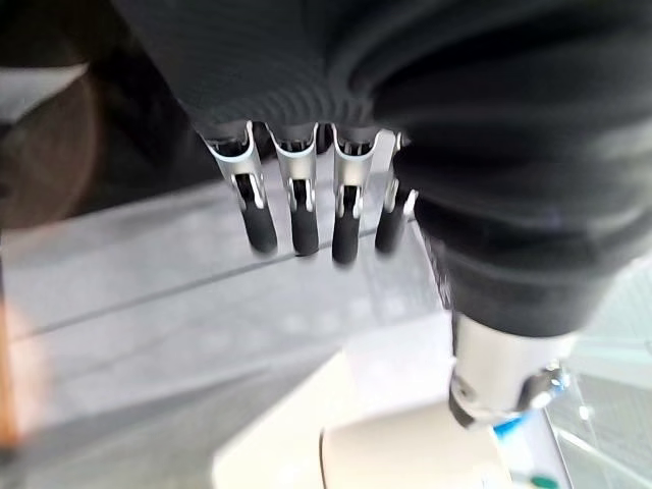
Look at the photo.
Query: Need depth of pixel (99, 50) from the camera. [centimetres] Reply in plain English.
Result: Pixel (99, 50) sits about 40.0 cm away.
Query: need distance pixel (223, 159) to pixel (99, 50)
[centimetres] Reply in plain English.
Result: Around 44.5 cm.
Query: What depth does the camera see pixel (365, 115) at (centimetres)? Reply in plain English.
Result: 7.3 cm from the camera.
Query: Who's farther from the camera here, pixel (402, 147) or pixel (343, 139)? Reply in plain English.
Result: Pixel (343, 139) is further.
